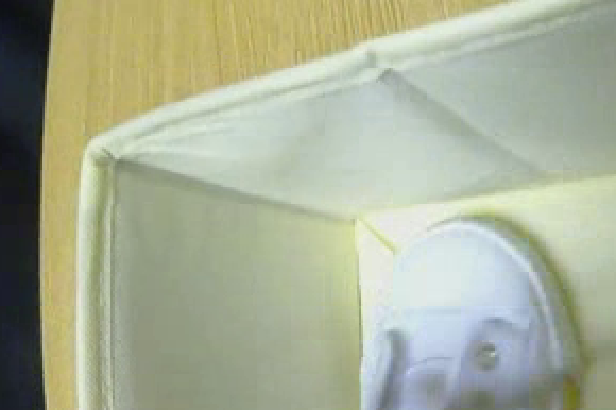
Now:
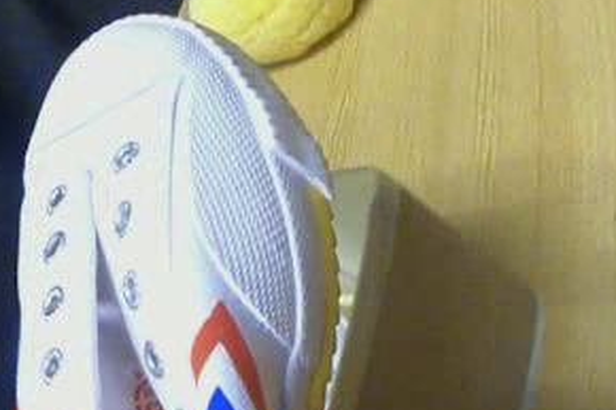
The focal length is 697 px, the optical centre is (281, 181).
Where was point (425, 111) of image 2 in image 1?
out of view
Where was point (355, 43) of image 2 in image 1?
out of view
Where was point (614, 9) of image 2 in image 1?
out of view
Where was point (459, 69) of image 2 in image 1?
out of view
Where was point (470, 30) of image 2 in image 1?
out of view
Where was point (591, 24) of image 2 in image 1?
out of view
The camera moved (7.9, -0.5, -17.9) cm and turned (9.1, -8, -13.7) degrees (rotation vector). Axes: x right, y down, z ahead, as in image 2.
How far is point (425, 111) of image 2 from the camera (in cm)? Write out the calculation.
In image 1: out of view, so can't triangulate
Depth ≈ 48.6 cm
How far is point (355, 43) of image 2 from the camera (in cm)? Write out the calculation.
In image 1: out of view, so can't triangulate
Depth ≈ 57.2 cm
